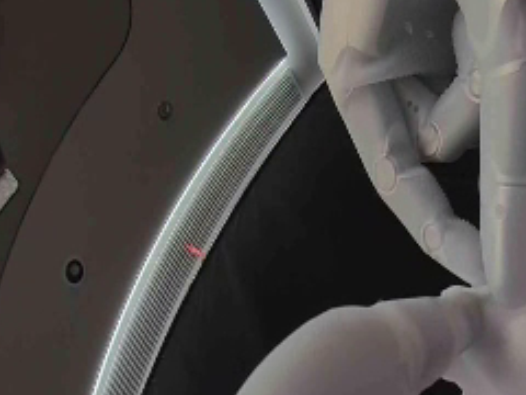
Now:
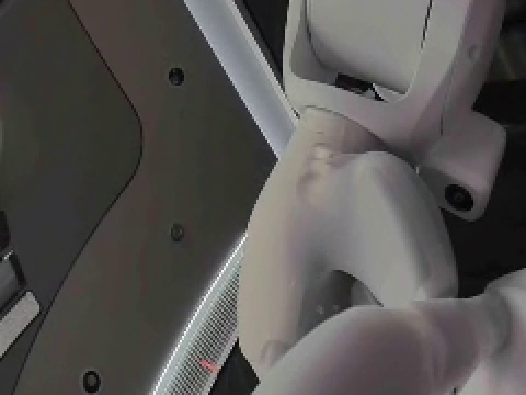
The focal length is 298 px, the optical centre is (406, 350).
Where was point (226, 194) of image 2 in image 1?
[220, 70]
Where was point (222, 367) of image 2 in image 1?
[209, 252]
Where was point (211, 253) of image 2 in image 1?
[201, 132]
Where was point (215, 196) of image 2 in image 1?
[208, 72]
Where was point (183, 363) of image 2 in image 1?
[168, 247]
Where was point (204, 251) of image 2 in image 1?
[194, 130]
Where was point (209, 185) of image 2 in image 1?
[201, 61]
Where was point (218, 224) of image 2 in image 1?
[209, 102]
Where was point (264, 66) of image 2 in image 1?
out of view
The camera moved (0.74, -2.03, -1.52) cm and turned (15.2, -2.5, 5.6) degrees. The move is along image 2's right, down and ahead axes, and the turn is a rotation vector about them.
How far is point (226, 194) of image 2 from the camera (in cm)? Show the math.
Same point in image 1: (220, 70)
Lens distortion: too large to triangulate
Estimated depth ≈ 112.7 cm
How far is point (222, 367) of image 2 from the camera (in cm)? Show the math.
Same point in image 1: (209, 252)
Lens distortion: too large to triangulate
Estimated depth ≈ 119.0 cm
